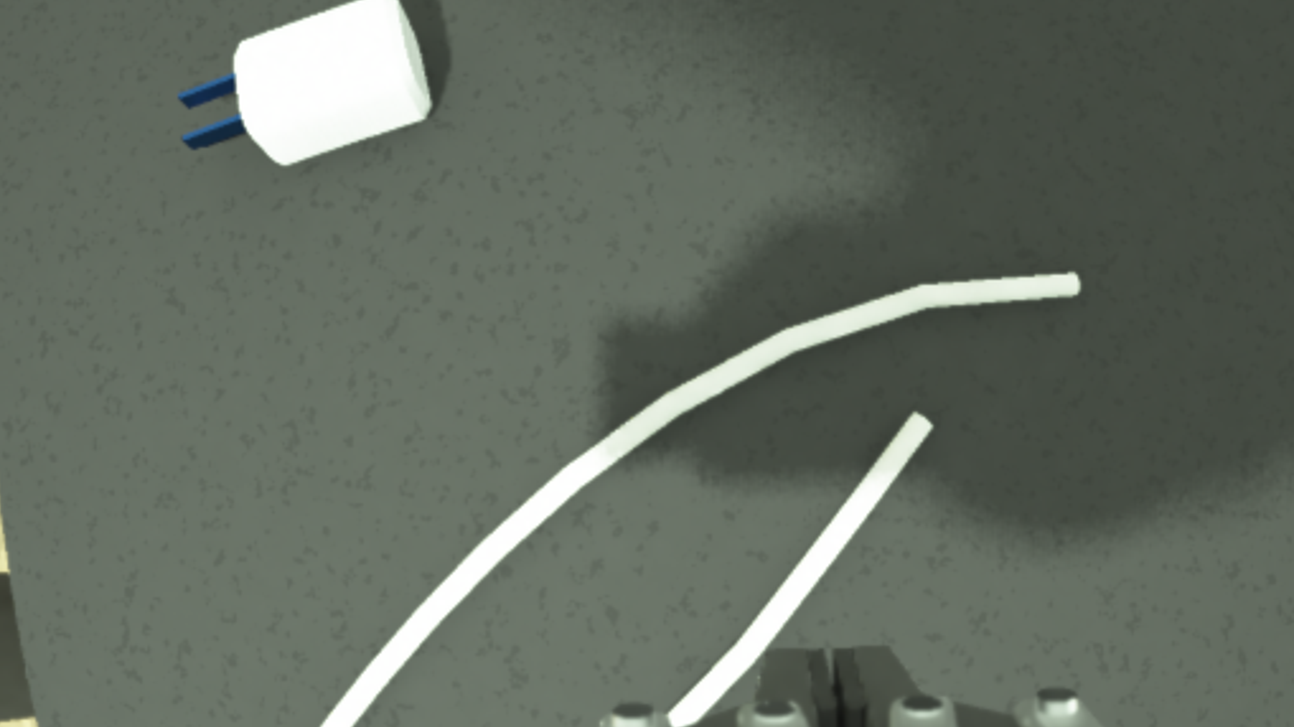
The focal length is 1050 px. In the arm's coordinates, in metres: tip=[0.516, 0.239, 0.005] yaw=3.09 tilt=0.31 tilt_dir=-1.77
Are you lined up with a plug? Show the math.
Plug: at (321, 82)
Spot straight below the gripper: (775, 647)
Error right in the image: about -0.108 m
Error up in the image: about 0.131 m
Image right, in the arm's axes = (cos(yaw), sin(yaw)) = (cos(3.09), sin(3.09)) = (-0.999, 0.052)
Image up, in the arm's axes = (-sin(yaw), cos(yaw)) = (-0.052, -0.999)
Move = error right * image right + error up * image up = -0.108 * (-0.999, 0.052) + 0.131 * (-0.052, -0.999) = (0.101, -0.136) m
Goal = tip + move = (0.516, 0.239) + (0.101, -0.136) = (0.617, 0.103) m
Length of the move = sqrt(0.101^2 + (-0.136)^2) = 0.169 m
Lined up (within 0.02 m)? 0.169 >= 0.02, so no
